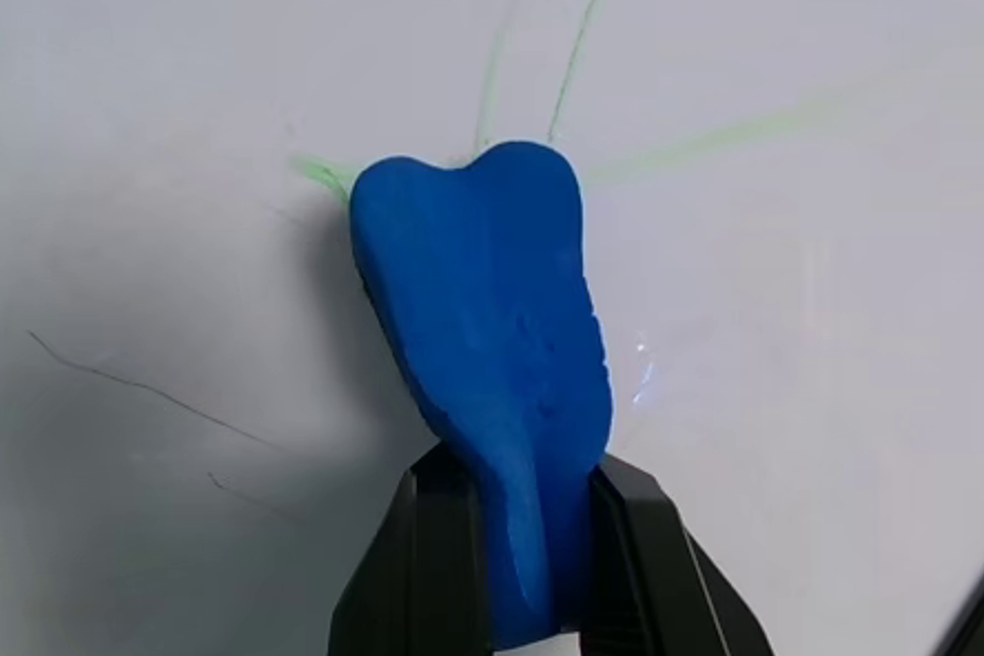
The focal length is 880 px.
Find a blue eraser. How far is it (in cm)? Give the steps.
Location: (466, 251)
Endpoints: (458, 168), (532, 641)
Size in pixels = sqrt((532 - 458)^2 + (641 - 168)^2) = 479 px
True size: about 6.8 cm
Depth = focal length * true size / size in pixels = 880 * 6.8 / 479 = 12.5 cm
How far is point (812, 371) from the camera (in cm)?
15.7
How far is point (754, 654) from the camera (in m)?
0.091
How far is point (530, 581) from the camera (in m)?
0.113
